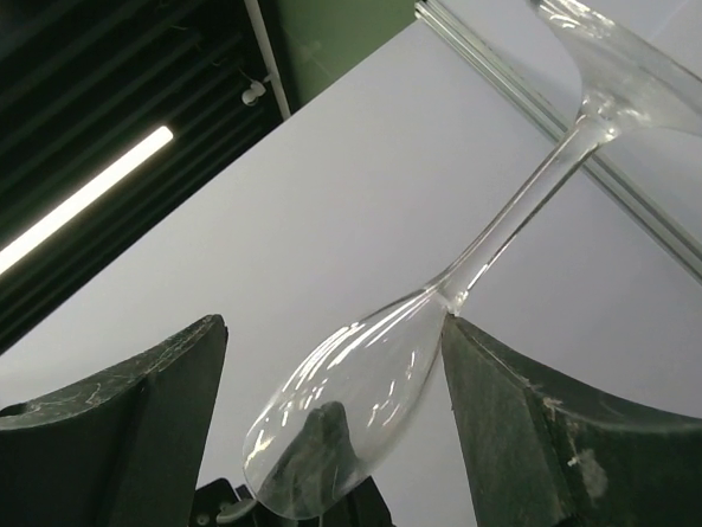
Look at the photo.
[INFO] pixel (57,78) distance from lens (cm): 180.2
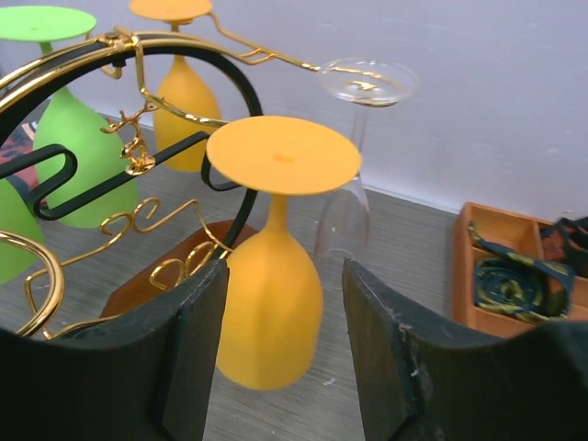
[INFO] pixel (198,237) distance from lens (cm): 47.8
